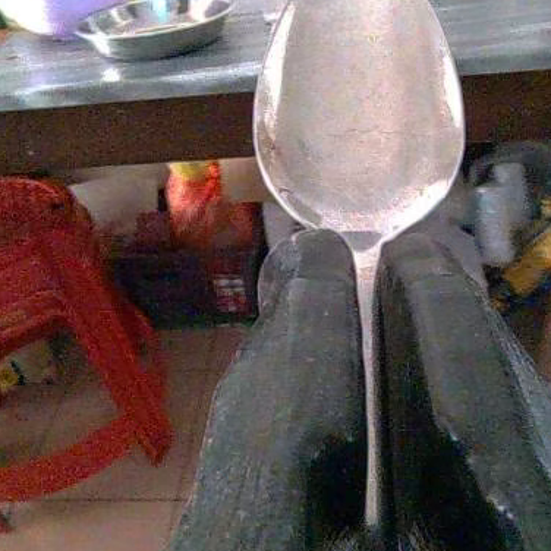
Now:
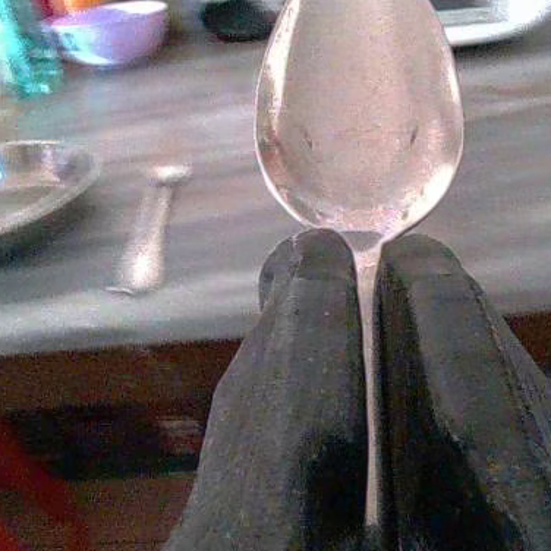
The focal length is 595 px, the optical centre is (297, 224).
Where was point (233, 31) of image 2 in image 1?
out of view
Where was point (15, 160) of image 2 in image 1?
[173, 5]
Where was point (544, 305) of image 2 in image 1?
[520, 64]
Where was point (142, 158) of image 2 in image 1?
[254, 12]
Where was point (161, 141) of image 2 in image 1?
[263, 5]
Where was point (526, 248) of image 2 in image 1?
[512, 38]
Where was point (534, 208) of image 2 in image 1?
[518, 25]
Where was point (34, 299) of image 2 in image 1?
[217, 66]
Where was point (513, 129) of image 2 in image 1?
out of view
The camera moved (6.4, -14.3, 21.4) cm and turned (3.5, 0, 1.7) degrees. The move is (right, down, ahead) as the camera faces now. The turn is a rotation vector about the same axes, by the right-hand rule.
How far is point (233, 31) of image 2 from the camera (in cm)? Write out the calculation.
Same point in image 1: out of view, so can't triangulate
Depth ≈ 76.3 cm
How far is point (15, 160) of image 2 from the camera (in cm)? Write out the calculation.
Same point in image 1: (173, 5)
Lens distortion: small
With the camera's turn undone = (173, 5) rotated by (-3.5, 0, -1.7) degrees = (170, 49)
Shift in x = 170 − 15 = 155 px
Pixels from centre = 170 − 297 = -127 px
Depth = (focal length × move right − pixels from centre × move ahead) / shift = (595 × 6.4 − (-127) × 21.4) / 155 = (3808 − (-2717.8)) / 155 = 6525.8 / 155 = 42.1 cm
